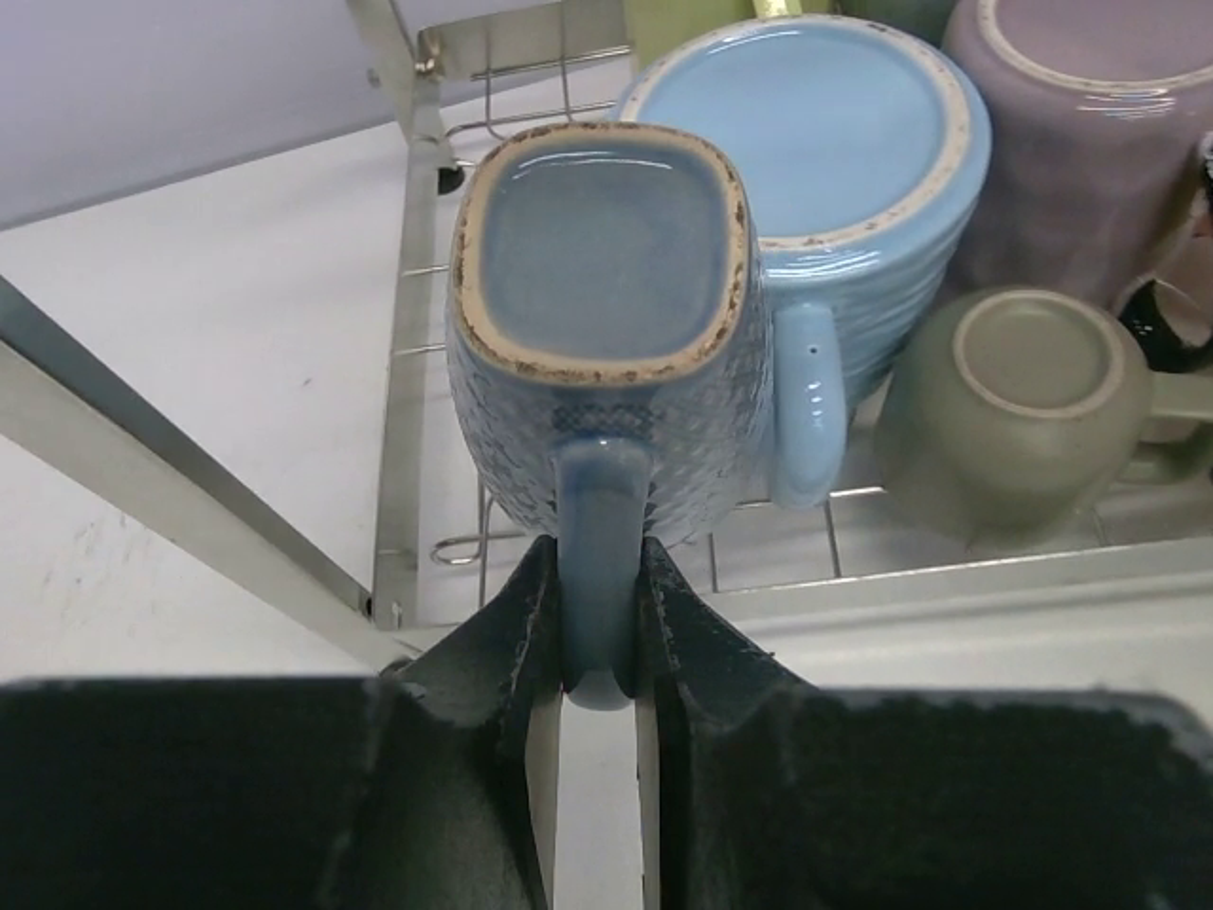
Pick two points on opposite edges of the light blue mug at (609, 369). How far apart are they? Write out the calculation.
Real size: about 9.2 cm
Edge pixels: (609, 124), (609, 706)
Size in the image = 706 - 124 = 582 px
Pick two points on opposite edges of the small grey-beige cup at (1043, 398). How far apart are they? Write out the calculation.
Real size: about 6.7 cm
Edge pixels: (1043, 291), (1043, 537)
Size in the image = 537 - 291 = 246 px
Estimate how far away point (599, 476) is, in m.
0.11
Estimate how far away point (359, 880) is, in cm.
3.2
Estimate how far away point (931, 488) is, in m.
0.21
